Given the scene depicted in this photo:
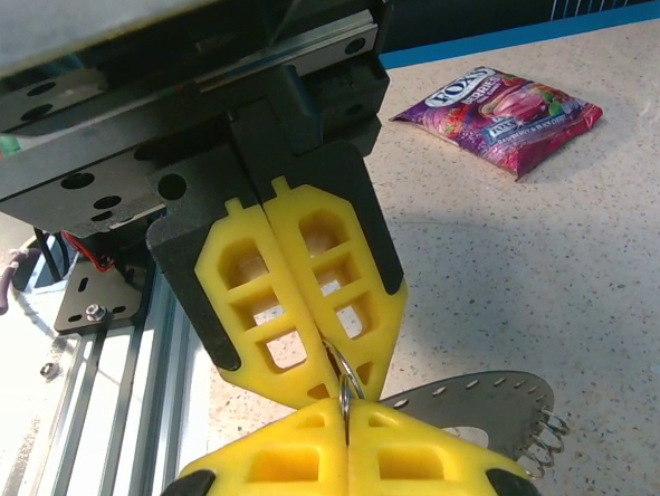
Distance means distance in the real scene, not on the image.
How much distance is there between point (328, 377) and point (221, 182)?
5.3cm

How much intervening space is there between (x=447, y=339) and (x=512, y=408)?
6.31 inches

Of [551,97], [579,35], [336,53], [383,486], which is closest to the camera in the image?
[383,486]

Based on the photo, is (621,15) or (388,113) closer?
(388,113)

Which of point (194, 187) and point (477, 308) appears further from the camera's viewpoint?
point (477, 308)

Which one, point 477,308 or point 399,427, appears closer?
point 399,427

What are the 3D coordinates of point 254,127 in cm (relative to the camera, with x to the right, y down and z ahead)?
(-1.7, -2.7, 10.0)

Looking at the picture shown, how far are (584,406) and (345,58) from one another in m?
0.24

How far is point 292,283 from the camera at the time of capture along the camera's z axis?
103 mm

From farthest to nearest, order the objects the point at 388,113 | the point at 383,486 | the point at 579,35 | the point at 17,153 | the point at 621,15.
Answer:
1. the point at 621,15
2. the point at 579,35
3. the point at 388,113
4. the point at 17,153
5. the point at 383,486

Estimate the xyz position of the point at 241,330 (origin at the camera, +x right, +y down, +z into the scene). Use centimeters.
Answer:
(-2.0, 1.9, 10.2)

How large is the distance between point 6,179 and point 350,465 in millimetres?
88

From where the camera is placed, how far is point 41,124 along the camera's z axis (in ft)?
0.30

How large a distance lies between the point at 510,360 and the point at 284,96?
241 millimetres

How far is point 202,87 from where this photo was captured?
10.0 centimetres

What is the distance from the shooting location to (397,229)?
372mm

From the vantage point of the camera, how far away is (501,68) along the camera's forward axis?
21.24 inches

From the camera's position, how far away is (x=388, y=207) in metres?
0.39

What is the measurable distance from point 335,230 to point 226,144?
33mm

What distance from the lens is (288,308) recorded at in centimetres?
10.4

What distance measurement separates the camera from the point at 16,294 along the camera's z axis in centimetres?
38.4

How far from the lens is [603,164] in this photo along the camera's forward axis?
391mm

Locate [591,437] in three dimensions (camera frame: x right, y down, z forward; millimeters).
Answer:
(147, 107, 237)
